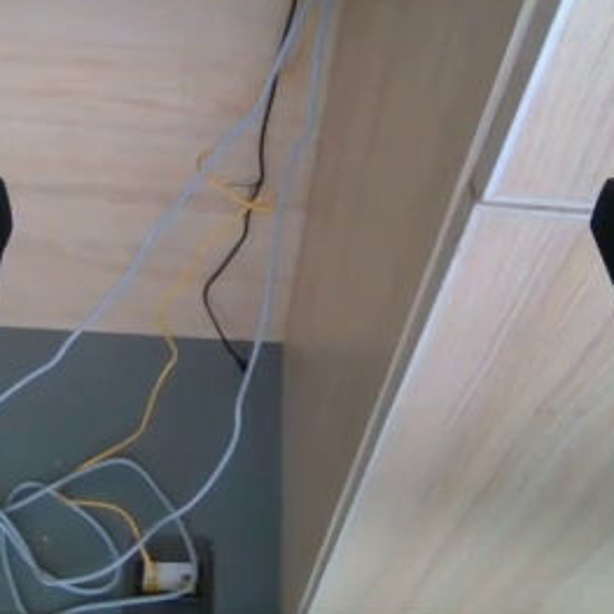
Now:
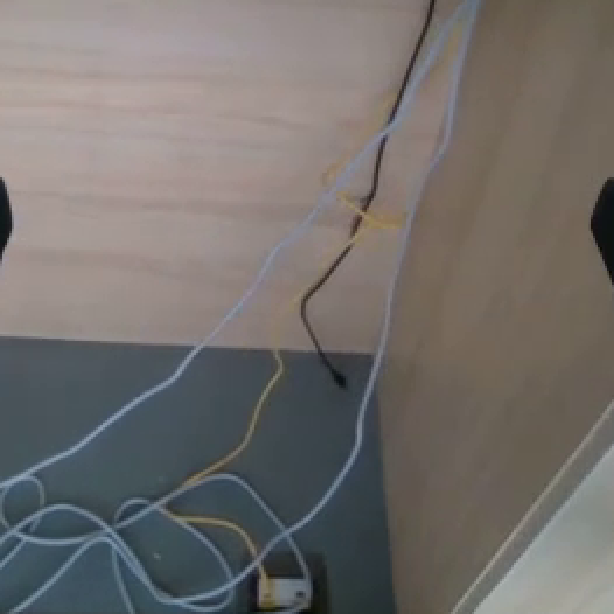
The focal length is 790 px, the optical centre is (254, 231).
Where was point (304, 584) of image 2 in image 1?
[190, 568]
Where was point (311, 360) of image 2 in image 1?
[213, 347]
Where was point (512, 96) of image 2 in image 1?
[357, 79]
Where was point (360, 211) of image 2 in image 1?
[243, 196]
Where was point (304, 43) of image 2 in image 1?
[178, 26]
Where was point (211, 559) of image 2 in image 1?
[99, 542]
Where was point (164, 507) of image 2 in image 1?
[57, 491]
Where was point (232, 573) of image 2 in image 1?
[118, 555]
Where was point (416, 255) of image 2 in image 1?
[304, 241]
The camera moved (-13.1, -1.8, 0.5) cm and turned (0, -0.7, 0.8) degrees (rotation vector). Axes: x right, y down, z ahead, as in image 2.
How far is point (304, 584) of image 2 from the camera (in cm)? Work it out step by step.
Same point in image 1: (190, 568)
Lens distortion: small
Without the rotation = (190, 568) rotated by (0, 0.7, -0.8) degrees = (204, 568)
Parallax in x = 204 - 304 = -100 px
Pixels from centre = 204 - 254 = -50 px
Depth = (focal length · move right - pixels from centre · move ahead) / parallax = (790 · (-13.1) - (-50) · 0.5) / (-100) = (-10349 - (-25)) / (-100) = -10324 / (-100) = 103.2 cm
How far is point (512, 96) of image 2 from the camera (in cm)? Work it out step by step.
Same point in image 1: (357, 79)
Lens distortion: small
Without the rotation = (357, 79) rotated by (0, 0.7, -0.8) degrees = (365, 77)
Parallax in x = 365 - 512 = -147 px
Pixels from centre = 365 - 254 = 111 px
Depth = (focal length · move right - pixels from centre · move ahead) / parallax = (790 · (-13.1) - 111 · 0.5) / (-147) = (-10349 - 55.5) / (-147) = -10404.5 / (-147) = 70.8 cm
